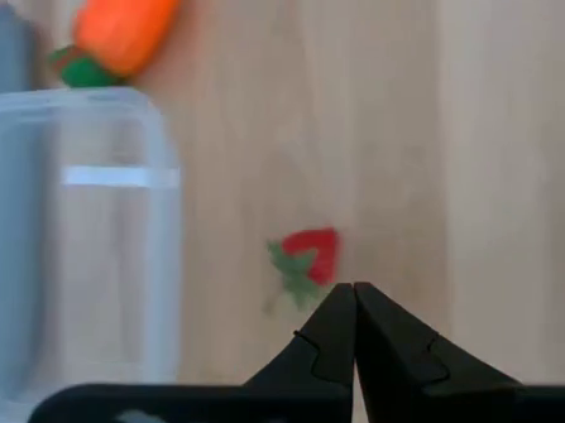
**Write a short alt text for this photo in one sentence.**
A dark gripper hovers over a wooden surface with a small red strawberry, a clear plastic container and a blurry orange item with a green end.

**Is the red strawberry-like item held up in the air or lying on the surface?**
It is lying on the surface.

**How far does the tiny red berry at (307, 264) sit to either side of the jaws in millimetres? Roughly is fine. Answer in JSON. Use signs: + is right.**
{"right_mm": -13}

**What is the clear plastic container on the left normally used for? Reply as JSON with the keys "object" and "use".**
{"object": "clear plastic container", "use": "storing or holding items"}

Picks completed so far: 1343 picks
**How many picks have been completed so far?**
So far, 1343 picks have been completed.

